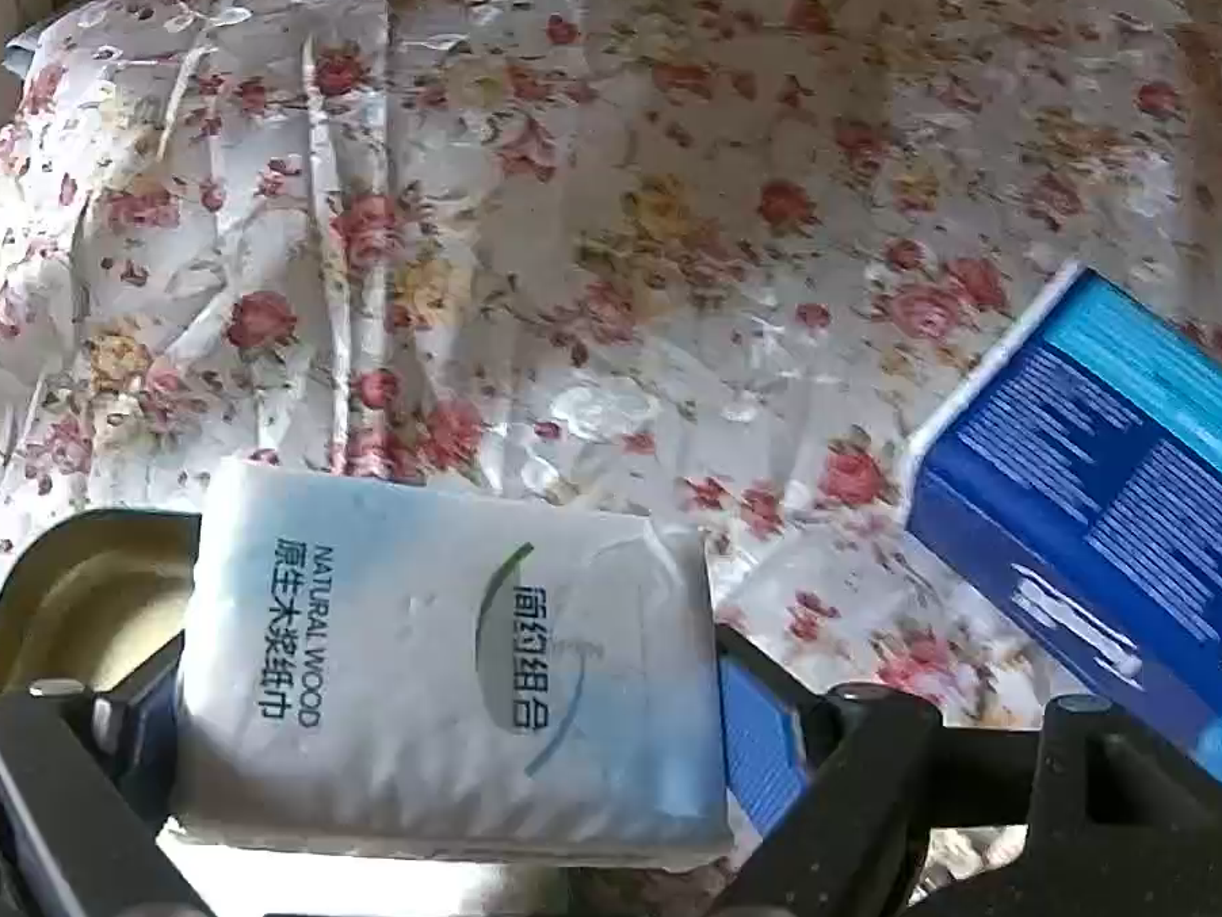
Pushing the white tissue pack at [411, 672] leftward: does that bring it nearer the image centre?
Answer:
no
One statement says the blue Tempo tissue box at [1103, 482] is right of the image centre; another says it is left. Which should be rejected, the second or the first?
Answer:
the second
